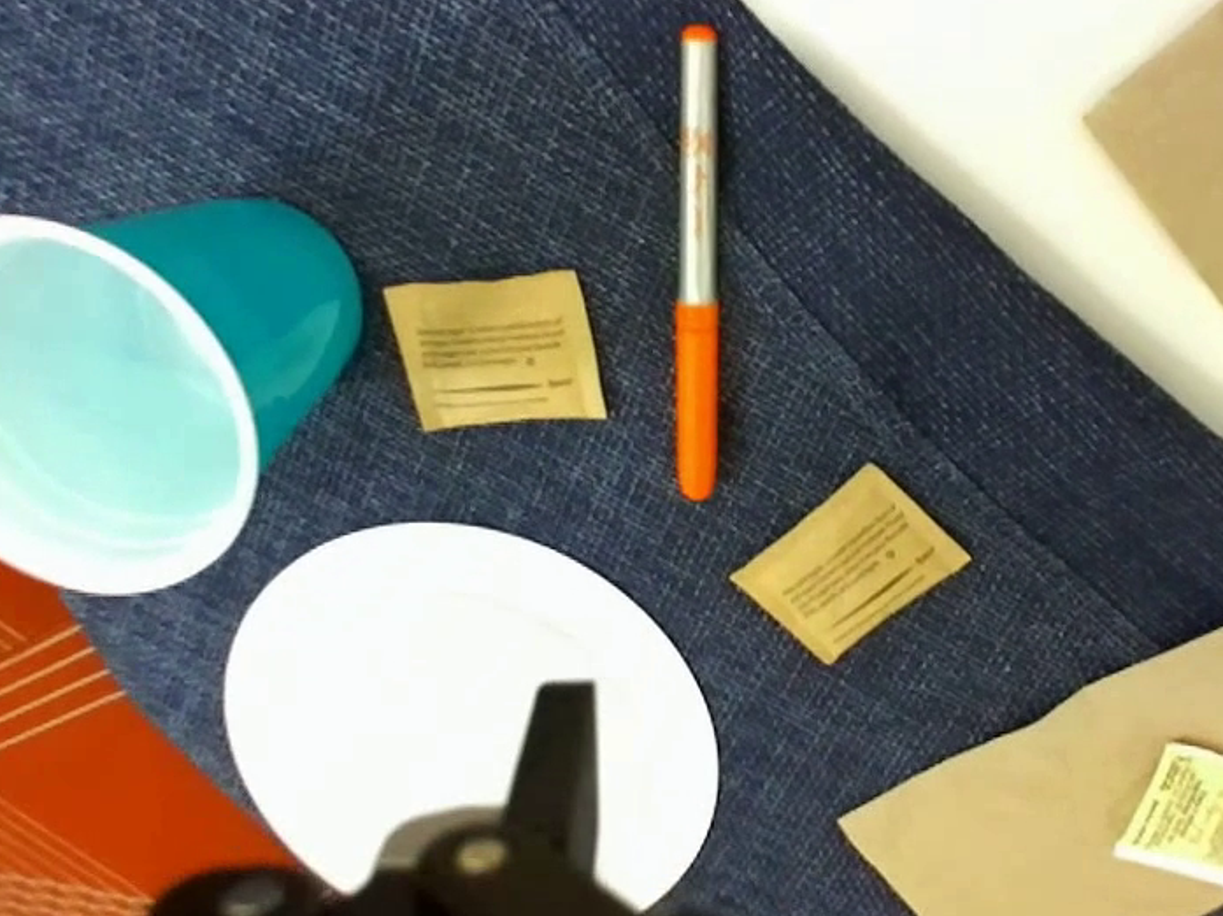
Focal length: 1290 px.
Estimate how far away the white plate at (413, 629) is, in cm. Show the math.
True size ≈ 18.5 cm
Edges: (225, 697), (710, 725)
Apparent size = √((710 − 225)² + (725 − 697)²) = 486 px
Distance from the camera = focal length × true size ÷ apparent size = 1290 × 18.5 ÷ 486 = 49.1 cm
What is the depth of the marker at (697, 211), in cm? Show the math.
True size ≈ 14.1 cm
Edges: (697, 25), (697, 499)
Apparent size = 499 − 25 = 474 px
Distance from the camera = focal length × true size ÷ apparent size = 1290 × 14.1 ÷ 474 = 38.4 cm
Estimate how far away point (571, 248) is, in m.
0.396
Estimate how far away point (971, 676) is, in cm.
44.5
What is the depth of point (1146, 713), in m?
0.439
